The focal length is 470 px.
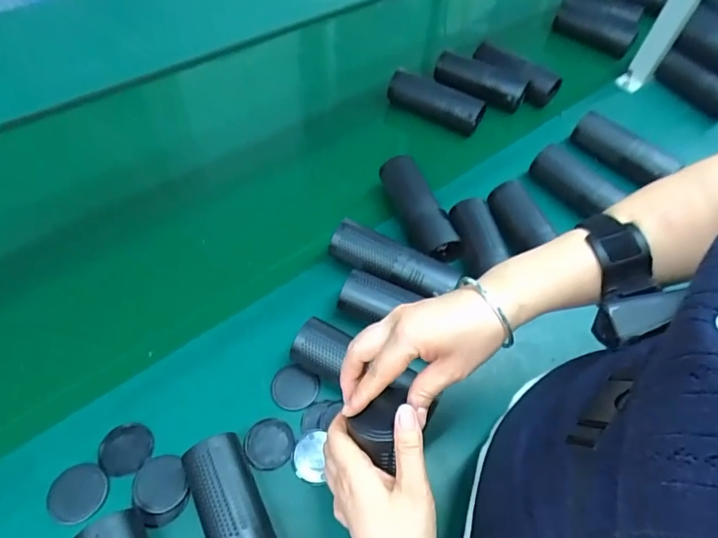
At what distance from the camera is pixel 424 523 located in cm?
29.6

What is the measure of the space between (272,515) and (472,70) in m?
0.768

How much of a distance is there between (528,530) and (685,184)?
0.878ft

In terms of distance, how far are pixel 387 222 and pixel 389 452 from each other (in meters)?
0.373

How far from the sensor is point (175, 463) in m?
0.465

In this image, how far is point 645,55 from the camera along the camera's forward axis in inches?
35.49

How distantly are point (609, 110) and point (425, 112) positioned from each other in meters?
0.358

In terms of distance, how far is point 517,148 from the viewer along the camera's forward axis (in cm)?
80.0

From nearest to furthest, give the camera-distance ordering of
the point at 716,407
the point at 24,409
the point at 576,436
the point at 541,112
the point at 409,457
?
the point at 716,407 < the point at 576,436 < the point at 409,457 < the point at 24,409 < the point at 541,112

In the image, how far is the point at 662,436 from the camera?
0.161 meters

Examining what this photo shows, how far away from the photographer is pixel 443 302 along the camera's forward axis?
343 millimetres

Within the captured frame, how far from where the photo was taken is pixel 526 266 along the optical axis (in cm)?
35.3

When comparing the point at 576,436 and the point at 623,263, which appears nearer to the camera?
the point at 576,436

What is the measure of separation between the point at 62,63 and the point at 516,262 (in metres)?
1.337

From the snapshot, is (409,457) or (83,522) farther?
(83,522)

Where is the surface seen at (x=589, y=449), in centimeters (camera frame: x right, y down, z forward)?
(12.8, 10.0, 25.8)

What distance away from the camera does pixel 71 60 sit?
1197mm

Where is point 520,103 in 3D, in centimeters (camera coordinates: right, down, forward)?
(29.5, -30.3, 85.1)

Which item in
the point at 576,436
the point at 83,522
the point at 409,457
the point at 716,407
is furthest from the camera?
the point at 83,522

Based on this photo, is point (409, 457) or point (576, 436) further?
point (409, 457)

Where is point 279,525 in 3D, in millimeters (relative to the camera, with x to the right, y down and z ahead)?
(-75, 243, 440)

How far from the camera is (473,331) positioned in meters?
0.320

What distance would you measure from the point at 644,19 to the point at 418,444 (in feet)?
3.738
